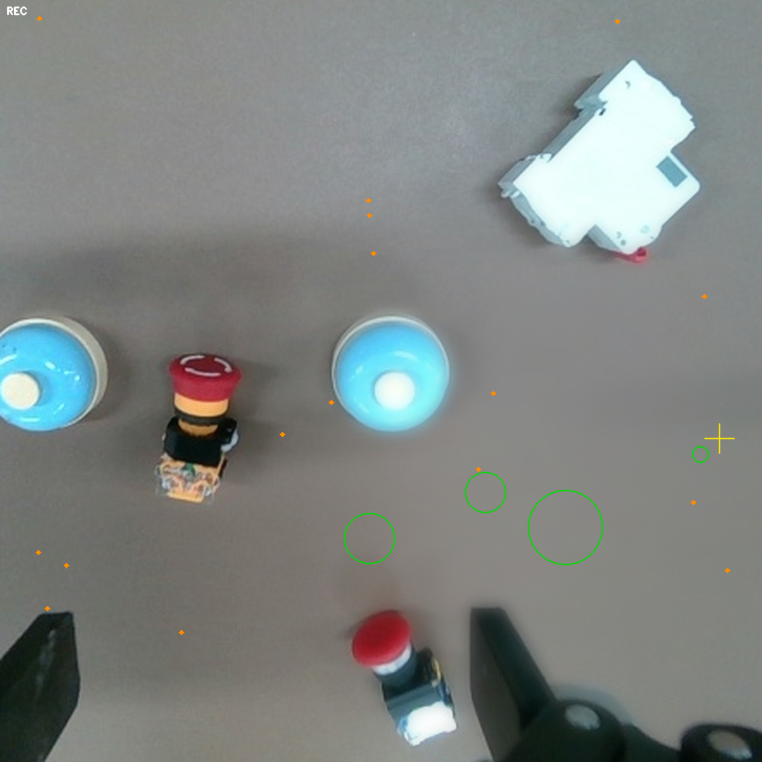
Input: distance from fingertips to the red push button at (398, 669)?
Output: 264 mm.
